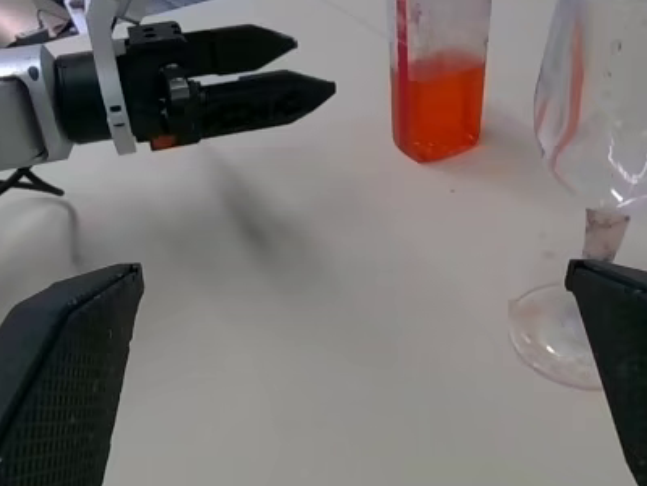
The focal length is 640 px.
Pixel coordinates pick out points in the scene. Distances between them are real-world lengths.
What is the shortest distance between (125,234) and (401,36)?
8.30 inches

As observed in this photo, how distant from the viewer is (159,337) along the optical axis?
327 mm

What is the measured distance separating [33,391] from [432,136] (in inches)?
15.52

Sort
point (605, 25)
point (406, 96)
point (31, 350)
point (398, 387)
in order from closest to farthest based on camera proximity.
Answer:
point (31, 350)
point (605, 25)
point (398, 387)
point (406, 96)

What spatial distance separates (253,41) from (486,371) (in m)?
0.24

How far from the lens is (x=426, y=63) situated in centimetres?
39.8

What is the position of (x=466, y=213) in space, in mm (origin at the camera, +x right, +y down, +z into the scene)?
(87, -18, 395)

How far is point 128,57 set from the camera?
1.090 ft

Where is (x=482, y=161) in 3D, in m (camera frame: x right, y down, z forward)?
(0.108, -0.056, 0.440)

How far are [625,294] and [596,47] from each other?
0.16m

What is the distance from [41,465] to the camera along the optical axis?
0.07 m

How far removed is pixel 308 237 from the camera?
38.6 cm

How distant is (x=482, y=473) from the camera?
261 millimetres

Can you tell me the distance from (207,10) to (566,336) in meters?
0.59

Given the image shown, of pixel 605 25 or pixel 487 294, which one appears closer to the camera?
pixel 605 25

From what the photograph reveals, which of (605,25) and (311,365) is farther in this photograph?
(311,365)

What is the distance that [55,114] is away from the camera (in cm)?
33.3

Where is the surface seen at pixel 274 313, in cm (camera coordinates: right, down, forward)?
(-2.6, 3.7, 33.8)

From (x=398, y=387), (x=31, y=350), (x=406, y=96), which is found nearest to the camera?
(x=31, y=350)

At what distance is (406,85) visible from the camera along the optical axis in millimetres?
409

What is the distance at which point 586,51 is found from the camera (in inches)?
8.70

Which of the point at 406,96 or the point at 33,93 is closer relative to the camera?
the point at 33,93

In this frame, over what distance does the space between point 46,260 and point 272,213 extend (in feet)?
0.47
